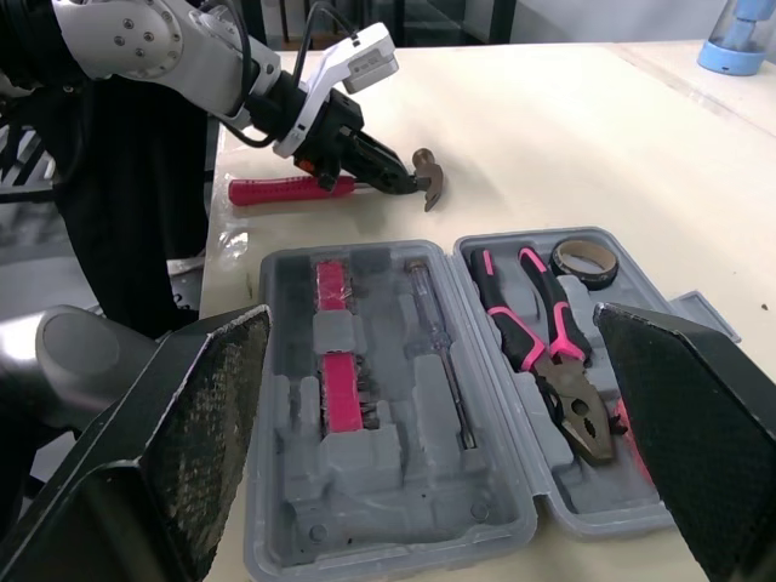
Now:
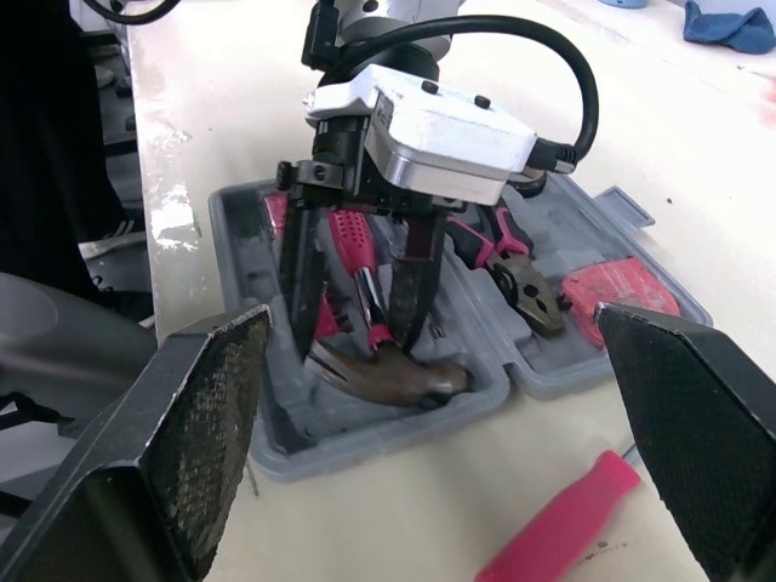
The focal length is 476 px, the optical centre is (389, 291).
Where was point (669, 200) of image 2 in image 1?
[765, 306]
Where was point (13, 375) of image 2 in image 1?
[68, 410]
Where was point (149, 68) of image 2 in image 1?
hidden
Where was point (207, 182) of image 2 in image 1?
[267, 242]
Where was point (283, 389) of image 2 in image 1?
[294, 484]
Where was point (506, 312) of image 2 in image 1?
[547, 429]
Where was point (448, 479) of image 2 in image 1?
out of view
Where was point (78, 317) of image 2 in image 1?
[136, 352]
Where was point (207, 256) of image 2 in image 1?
hidden
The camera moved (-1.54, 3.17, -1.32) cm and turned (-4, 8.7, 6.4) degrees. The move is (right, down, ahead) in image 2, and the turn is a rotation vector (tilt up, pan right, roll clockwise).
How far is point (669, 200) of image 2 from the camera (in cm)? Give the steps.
Same point in image 1: (765, 306)
Lens distortion: small
Corrected for the turn = (765, 306) rotated by (4, -8.7, -6.4) degrees = (658, 239)
Disparity in y = 239 - 200 = 39 px
Pixels from centre = 239 - 291 = -52 px
Depth = (focal length * move down - pixels from centre * move ahead) / disparity = (476 * 3.17 - (-52) * (-1.32)) / 39 = (1508.92 - 68.64) / 39 = 1440.28 / 39 = 36.9 cm
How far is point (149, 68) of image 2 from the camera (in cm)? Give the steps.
Same point in image 1: hidden, so can't triangulate
Estimated depth: about 48.9 cm
